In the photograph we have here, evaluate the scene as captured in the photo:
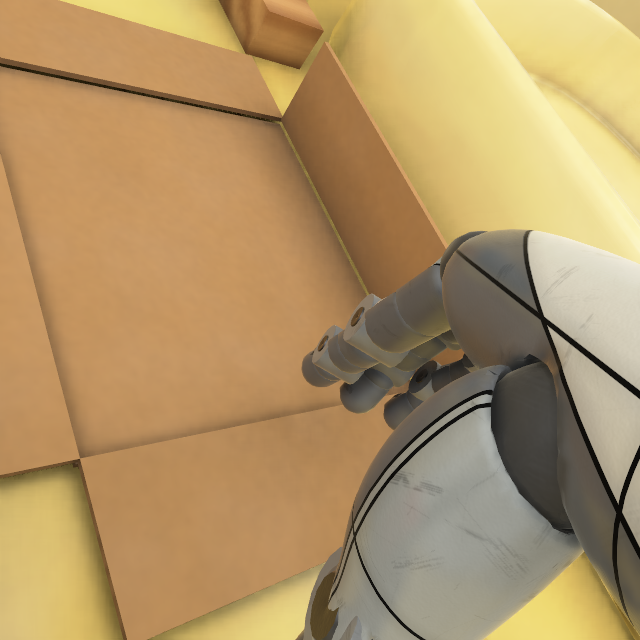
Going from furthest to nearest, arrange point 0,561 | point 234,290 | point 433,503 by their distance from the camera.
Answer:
point 234,290
point 0,561
point 433,503

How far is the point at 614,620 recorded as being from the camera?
315mm

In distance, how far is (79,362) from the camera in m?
0.224

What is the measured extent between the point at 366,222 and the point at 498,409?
26.0cm

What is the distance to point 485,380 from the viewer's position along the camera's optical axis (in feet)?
0.293

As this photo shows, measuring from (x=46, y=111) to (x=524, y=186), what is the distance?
0.837 ft

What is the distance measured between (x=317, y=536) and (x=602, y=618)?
0.180 metres

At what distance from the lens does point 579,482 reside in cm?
7.0

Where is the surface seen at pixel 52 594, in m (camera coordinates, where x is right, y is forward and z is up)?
(-0.081, 0.181, -0.083)

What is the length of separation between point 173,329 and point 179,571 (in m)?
0.100

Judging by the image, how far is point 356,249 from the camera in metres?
0.347

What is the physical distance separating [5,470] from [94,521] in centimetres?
3.2

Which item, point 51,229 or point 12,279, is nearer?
point 12,279

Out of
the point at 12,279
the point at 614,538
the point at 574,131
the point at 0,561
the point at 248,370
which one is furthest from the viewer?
the point at 574,131

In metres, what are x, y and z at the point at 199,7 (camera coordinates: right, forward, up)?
(-0.086, 0.429, 0.224)

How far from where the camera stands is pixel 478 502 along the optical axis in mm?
82

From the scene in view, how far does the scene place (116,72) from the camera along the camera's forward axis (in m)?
0.323

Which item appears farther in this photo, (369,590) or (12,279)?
(12,279)

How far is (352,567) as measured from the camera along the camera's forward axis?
9.9cm

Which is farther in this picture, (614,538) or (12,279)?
(12,279)

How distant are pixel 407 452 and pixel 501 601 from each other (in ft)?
0.082

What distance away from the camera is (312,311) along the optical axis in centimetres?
31.2

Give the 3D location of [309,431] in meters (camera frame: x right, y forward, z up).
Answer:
(-0.005, 0.260, -0.048)
